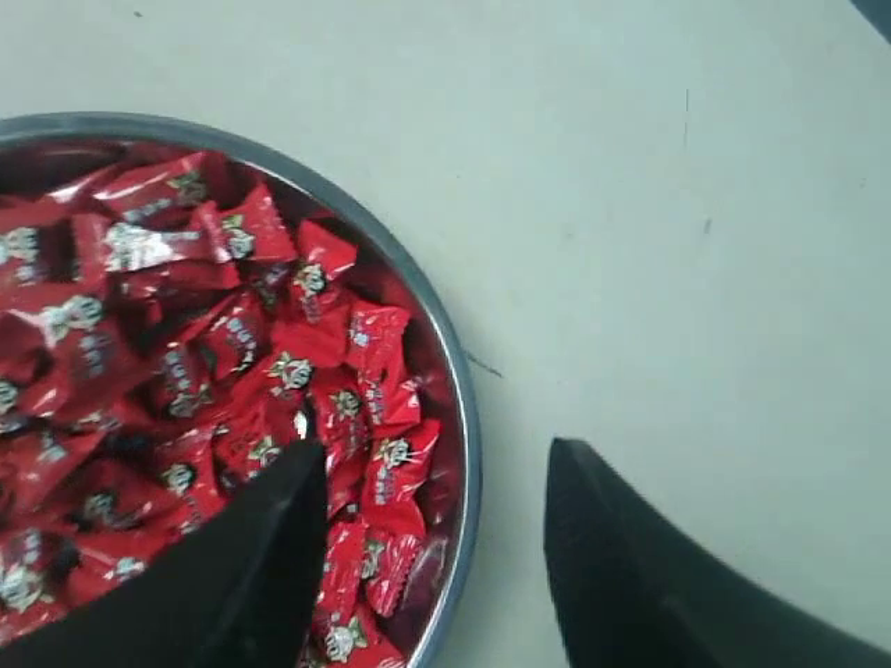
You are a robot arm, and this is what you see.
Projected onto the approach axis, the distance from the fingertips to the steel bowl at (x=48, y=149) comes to 11 centimeters.
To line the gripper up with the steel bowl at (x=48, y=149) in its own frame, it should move 12 centimeters left and 4 centimeters up.
